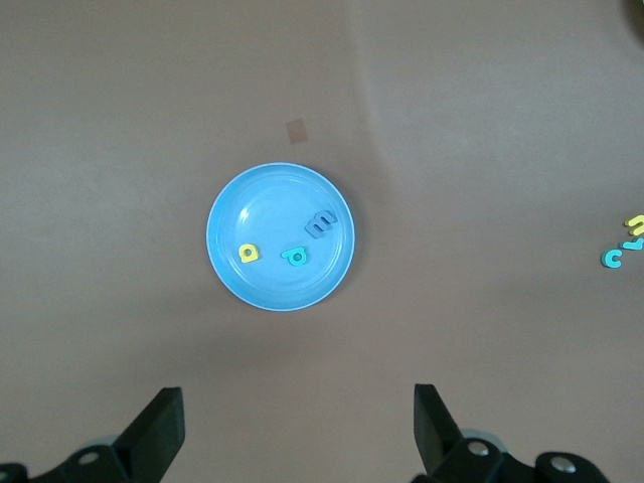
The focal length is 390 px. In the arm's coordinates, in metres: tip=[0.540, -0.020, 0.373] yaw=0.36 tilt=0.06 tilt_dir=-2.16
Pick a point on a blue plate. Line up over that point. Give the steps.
Blue plate: pixel (280, 231)
Going straight down, the gripper lands at: (331, 257)
Error right in the image ~ -0.071 m
Error up in the image ~ 0.035 m
Image right, in the arm's axes = (cos(yaw), sin(yaw)) = (cos(0.36), sin(0.36)) = (0.936, 0.352)
Image up, in the arm's axes = (-sin(yaw), cos(yaw)) = (-0.352, 0.936)
Move = error right * image right + error up * image up = -0.071 * (0.936, 0.352) + 0.035 * (-0.352, 0.936) = (-0.079, 0.008) m
New position = tip + move = (0.540, -0.020) + (-0.079, 0.008) = (0.461, -0.012) m
Length of the move = sqrt((-0.079)**2 + 0.008**2) = 0.079 m
Lined up before the move (within 0.02 m)? 0.079 >= 0.02, so no
